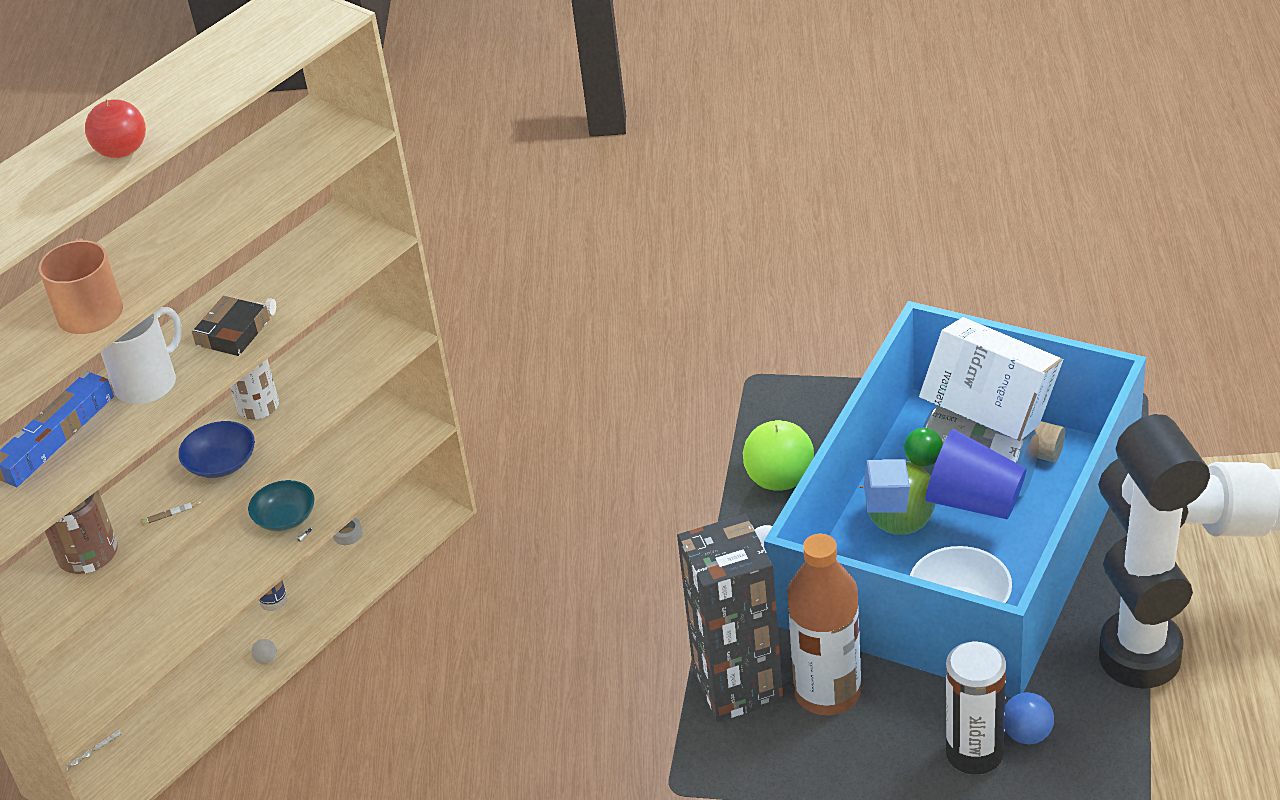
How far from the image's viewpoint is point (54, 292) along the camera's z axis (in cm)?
279.2

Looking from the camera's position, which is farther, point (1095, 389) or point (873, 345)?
point (873, 345)

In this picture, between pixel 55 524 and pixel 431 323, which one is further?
pixel 431 323

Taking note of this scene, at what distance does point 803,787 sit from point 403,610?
1.55 metres

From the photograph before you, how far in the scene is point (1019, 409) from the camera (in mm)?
2194

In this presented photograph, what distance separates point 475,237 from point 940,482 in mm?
2160

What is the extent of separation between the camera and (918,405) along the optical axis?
2.38 m

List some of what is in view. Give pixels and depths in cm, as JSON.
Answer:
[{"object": "bottle", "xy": [824, 630], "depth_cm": 200.2}, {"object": "can", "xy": [975, 707], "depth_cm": 194.6}]

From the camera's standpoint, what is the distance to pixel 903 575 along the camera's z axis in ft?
6.71

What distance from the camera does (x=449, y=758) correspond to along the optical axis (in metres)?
3.26

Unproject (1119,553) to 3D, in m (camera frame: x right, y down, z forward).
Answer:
(0.444, 0.142, 2.017)

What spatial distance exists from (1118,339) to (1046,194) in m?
0.43

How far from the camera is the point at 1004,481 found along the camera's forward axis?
2.14 meters

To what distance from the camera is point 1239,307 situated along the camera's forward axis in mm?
3833

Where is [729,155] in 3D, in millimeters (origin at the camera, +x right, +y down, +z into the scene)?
(177, -482, 4302)

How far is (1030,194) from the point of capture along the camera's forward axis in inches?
162.30

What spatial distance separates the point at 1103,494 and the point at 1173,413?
5.550 feet

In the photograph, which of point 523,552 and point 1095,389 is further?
point 523,552
